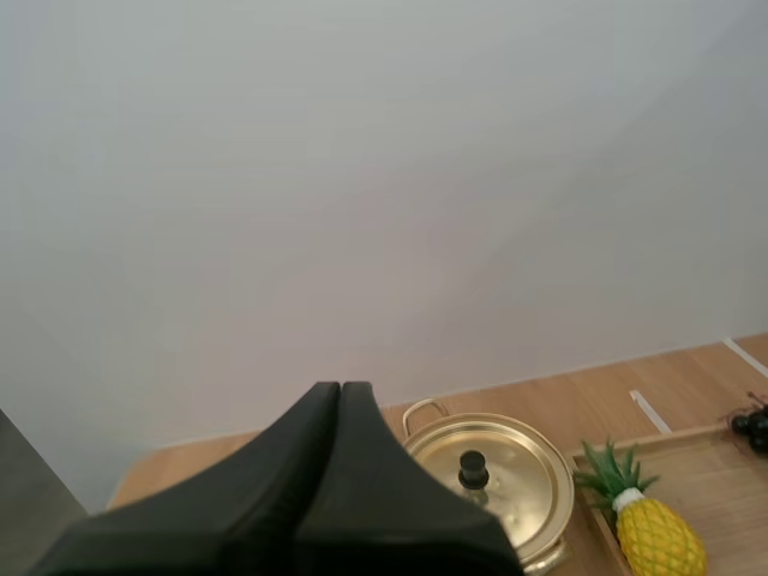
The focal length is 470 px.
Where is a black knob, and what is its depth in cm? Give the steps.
Location: (473, 474)
Opposite edges: (474, 450), (474, 489)
Apparent size = 489 − 450 = 39 px
True size ≈ 3.3 cm
Depth = focal length × true size / apparent size = 470 × 3.3 / 39 = 39.8 cm
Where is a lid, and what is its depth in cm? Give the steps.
Location: (492, 459)
Opposite edges: (446, 417), (564, 529)
Apparent size = √((564 − 446)² + (529 − 417)²) = 163 px
True size ≈ 15.8 cm
Depth = focal length × true size / apparent size = 470 × 15.8 / 163 = 45.6 cm
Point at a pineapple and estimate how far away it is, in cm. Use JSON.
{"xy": [660, 545], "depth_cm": 36.0}
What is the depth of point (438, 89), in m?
0.452
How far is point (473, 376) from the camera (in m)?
0.631
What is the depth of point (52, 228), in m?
0.482
